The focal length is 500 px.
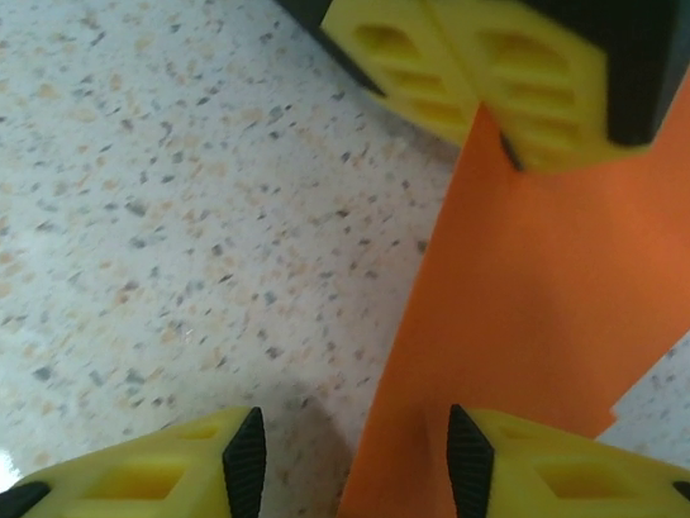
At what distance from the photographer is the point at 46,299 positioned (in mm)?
106

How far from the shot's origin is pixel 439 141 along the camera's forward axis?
0.137 m

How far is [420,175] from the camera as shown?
0.134 m

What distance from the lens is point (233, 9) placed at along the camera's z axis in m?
0.129

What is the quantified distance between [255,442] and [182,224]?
0.177ft

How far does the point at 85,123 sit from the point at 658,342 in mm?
163

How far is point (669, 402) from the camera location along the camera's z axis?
14.0 cm

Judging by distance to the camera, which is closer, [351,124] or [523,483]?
[523,483]

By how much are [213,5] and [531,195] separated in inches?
3.79

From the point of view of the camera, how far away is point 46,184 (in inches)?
4.34

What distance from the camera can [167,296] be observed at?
0.368ft

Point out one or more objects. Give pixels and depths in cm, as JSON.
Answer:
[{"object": "tabletop", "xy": [134, 129], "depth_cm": 11.7}, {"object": "sheet", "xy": [576, 283], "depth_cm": 13.2}]

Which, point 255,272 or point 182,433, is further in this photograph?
point 255,272

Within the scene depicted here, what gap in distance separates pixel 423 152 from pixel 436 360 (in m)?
0.056

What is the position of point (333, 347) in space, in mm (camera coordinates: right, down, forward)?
(-3, 21, 119)

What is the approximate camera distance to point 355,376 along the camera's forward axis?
119 millimetres

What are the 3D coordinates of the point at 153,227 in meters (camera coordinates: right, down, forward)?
(-0.044, -0.007, 0.114)
